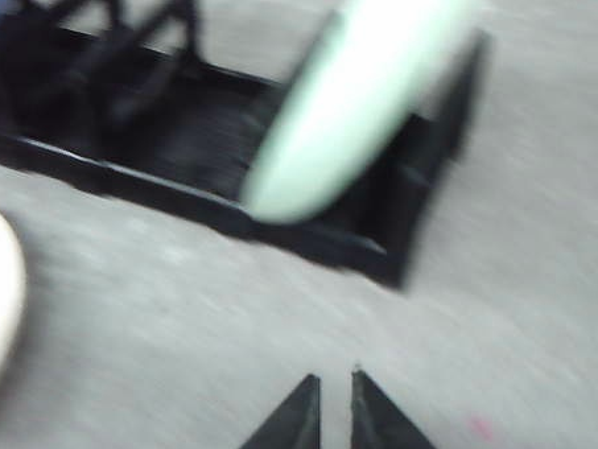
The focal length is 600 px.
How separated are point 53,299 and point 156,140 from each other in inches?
4.63

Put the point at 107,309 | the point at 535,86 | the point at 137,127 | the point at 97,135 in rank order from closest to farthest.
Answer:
1. the point at 107,309
2. the point at 97,135
3. the point at 137,127
4. the point at 535,86

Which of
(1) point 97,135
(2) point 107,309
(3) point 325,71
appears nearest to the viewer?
(3) point 325,71

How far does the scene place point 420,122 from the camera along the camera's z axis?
0.877 ft

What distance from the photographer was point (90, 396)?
262mm

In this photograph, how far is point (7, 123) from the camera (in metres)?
0.34

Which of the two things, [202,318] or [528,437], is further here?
[202,318]

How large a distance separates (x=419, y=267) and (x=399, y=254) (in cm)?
3.2

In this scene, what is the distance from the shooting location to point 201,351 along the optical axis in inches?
10.80

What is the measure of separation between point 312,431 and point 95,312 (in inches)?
8.54

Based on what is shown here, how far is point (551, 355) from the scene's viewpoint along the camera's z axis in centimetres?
26.4

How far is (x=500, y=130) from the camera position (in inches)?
14.66

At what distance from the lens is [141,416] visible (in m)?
0.25

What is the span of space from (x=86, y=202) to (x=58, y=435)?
0.14 m

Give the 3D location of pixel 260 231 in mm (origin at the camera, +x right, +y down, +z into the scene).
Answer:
(-20, 4, 311)

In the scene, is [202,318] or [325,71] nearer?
[325,71]

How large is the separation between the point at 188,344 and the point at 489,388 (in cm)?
13.7

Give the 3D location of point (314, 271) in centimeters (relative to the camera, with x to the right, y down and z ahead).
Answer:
(0.8, 2.4, 30.3)

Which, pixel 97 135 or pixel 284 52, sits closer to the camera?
pixel 97 135

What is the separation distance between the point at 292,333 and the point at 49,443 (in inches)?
4.34

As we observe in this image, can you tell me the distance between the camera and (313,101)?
18.9cm

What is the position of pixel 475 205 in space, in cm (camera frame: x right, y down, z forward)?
(9.9, -1.1, 33.0)

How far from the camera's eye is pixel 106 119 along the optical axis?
32.4cm
